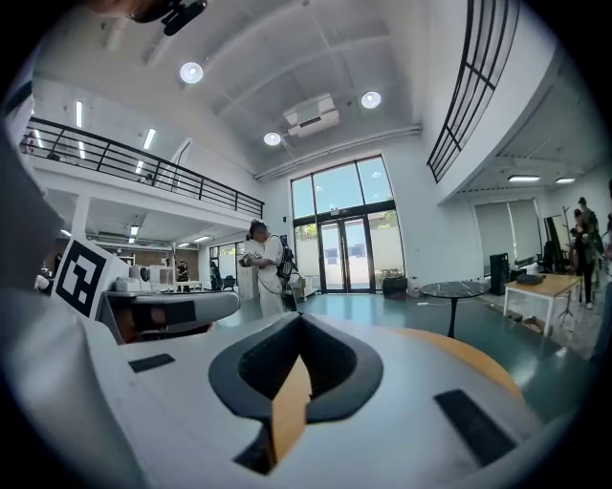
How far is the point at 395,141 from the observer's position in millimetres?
3383

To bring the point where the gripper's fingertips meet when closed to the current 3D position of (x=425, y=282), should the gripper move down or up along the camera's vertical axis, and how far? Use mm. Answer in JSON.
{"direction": "down", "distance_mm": 902}

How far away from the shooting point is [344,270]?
4195 mm

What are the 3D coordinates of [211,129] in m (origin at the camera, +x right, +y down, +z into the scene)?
(-2.809, -3.584, 3.339)

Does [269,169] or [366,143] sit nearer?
[366,143]

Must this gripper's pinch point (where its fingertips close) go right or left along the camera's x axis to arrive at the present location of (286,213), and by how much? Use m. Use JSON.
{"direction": "left", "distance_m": 0.554}

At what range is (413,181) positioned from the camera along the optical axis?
3185mm

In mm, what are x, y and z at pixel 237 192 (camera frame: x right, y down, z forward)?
(-2085, -1683, 4291)

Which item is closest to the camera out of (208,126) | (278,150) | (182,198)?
(182,198)

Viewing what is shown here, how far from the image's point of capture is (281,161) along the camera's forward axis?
4.922 m

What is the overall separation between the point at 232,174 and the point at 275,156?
73.05 inches

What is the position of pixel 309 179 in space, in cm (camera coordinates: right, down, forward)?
(25.2, -236.1, 493.3)

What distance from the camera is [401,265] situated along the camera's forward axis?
3.476m

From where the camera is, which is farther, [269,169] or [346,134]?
[269,169]

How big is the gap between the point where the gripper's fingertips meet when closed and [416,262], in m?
4.201

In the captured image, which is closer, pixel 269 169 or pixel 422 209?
pixel 422 209

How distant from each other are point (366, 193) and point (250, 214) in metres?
3.892

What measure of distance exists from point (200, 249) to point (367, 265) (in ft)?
26.972

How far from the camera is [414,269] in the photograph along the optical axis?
10.231 feet

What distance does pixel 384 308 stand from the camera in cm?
255.5

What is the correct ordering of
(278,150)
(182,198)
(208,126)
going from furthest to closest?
(278,150)
(208,126)
(182,198)

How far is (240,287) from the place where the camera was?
202.34 inches

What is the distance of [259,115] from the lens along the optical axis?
3409mm

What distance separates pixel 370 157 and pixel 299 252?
3.931 meters

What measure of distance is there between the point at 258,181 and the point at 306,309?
4.936 meters

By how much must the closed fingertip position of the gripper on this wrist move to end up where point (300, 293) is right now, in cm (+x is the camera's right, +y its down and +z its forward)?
(-3.5, 125.1, 360.0)

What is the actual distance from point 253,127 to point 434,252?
6.421m
